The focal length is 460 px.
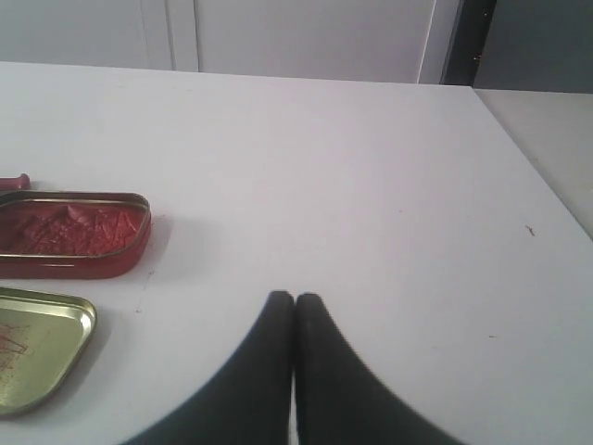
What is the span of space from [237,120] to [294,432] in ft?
1.291

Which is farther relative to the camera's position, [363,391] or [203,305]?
[203,305]

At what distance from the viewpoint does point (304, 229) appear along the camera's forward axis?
1.316 feet

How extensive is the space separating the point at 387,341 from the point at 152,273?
0.594 ft

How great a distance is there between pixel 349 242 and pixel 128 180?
22.8 cm

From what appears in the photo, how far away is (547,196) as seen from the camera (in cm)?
45.7

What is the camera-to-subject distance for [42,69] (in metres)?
0.678

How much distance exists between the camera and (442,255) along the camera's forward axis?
1.250 feet

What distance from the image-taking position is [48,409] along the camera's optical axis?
0.865 ft

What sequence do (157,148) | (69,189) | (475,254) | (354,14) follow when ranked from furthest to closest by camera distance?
(354,14) > (157,148) > (69,189) > (475,254)

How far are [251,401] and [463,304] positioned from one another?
1.004ft

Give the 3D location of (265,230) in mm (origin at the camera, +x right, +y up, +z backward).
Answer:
(-26, -24, -398)

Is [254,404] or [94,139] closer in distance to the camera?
[254,404]

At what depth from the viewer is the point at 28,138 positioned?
512 mm

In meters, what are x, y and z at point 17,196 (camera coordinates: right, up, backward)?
(-0.236, 0.006, -0.391)

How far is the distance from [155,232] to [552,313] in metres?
0.316

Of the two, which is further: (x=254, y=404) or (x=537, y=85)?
(x=537, y=85)

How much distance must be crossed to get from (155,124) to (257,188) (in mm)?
185

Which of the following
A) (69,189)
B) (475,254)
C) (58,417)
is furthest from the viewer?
(69,189)

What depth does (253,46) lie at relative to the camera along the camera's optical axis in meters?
0.881

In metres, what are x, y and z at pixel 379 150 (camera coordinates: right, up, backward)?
(0.096, 0.059, -0.520)

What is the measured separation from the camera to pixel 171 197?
0.431 meters

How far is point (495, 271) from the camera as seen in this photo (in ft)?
1.207
